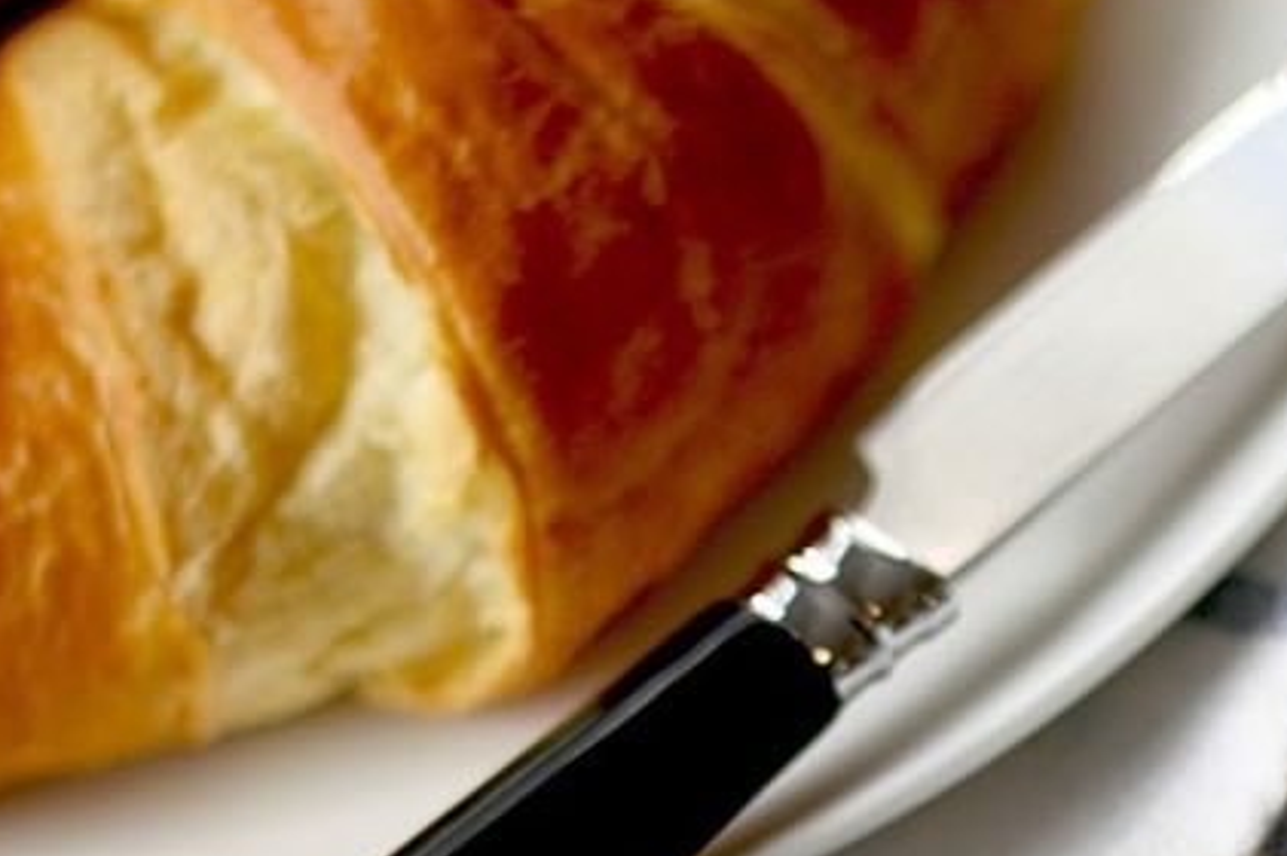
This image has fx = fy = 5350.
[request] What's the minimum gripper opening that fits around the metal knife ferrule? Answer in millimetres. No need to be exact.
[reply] I'd put it at 13 millimeters.
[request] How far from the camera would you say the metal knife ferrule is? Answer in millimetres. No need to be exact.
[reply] Around 427 millimeters.
